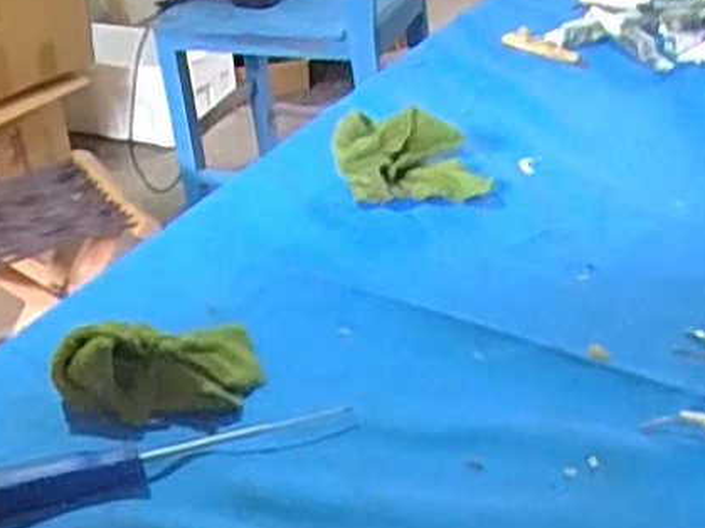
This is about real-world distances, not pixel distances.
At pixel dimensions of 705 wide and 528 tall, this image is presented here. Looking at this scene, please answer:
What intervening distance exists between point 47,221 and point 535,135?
985mm

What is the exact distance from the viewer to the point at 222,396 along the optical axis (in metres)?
0.526

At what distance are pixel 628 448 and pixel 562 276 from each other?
6.43 inches

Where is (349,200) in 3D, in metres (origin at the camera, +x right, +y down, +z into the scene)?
(-0.002, -0.044, 0.719)

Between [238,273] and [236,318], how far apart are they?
5.9cm

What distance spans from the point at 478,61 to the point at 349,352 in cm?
47.7

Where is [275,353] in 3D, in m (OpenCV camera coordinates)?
(-0.043, 0.050, 0.567)

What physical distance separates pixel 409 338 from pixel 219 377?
0.353ft

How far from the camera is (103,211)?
5.024ft

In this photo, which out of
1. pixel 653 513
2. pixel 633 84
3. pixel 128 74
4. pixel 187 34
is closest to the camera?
pixel 653 513

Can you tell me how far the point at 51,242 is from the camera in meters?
1.518

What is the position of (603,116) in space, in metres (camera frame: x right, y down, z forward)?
(0.209, -0.123, 0.847)

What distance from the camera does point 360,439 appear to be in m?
0.500

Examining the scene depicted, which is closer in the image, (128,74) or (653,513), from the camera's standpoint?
(653,513)

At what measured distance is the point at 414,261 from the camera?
660mm

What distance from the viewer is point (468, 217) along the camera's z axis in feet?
2.307

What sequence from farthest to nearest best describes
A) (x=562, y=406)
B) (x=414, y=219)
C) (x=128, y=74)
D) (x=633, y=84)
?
(x=128, y=74), (x=633, y=84), (x=414, y=219), (x=562, y=406)

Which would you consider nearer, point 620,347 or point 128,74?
point 620,347

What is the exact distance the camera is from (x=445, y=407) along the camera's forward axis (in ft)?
1.679

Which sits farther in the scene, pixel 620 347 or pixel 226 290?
pixel 226 290

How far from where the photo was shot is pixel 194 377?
522mm

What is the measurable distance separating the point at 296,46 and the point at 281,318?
4.423 feet

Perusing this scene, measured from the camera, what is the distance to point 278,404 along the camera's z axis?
526mm
